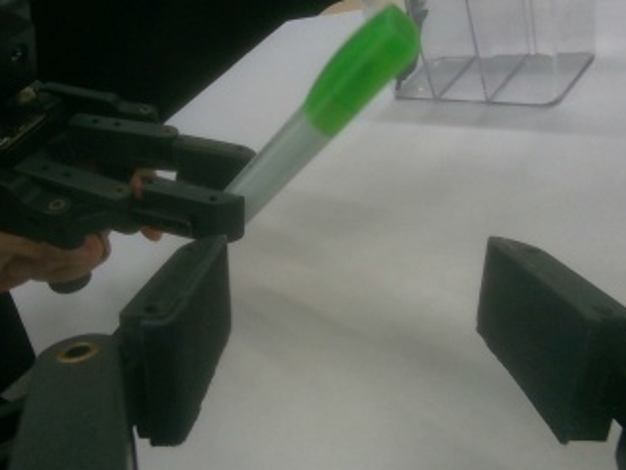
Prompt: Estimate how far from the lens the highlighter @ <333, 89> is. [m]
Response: 0.132 m

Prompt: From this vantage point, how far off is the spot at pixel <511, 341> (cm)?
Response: 8.6 cm

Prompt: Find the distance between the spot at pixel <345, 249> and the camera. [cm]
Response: 24.4 cm

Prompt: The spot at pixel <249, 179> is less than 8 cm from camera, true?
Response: nope

